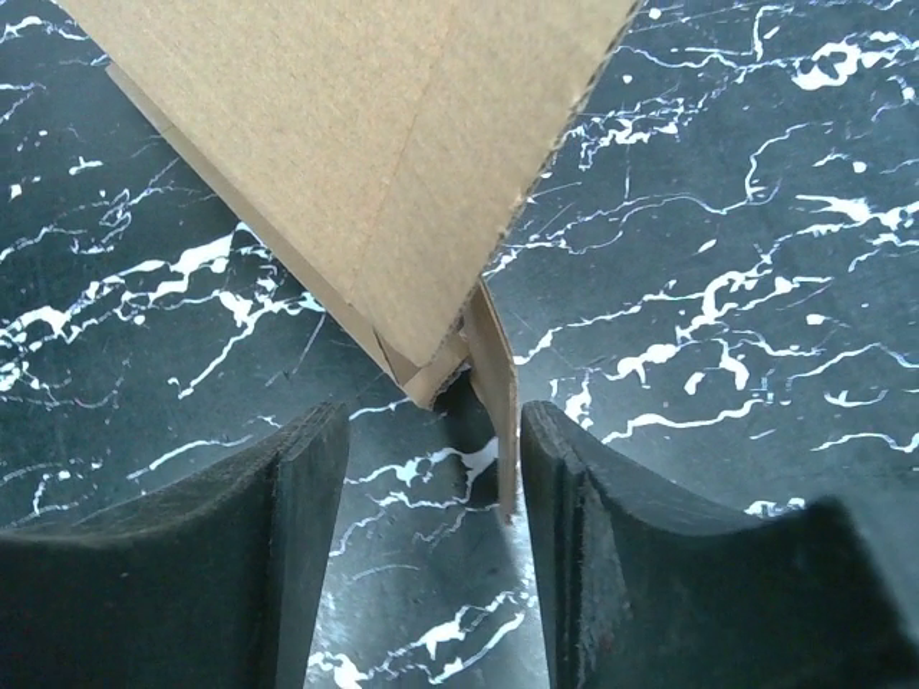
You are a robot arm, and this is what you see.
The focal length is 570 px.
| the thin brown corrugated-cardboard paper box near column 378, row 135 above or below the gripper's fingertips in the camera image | above |
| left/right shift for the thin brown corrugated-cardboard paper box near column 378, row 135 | left: 0.005 meters |
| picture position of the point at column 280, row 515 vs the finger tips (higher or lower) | lower |
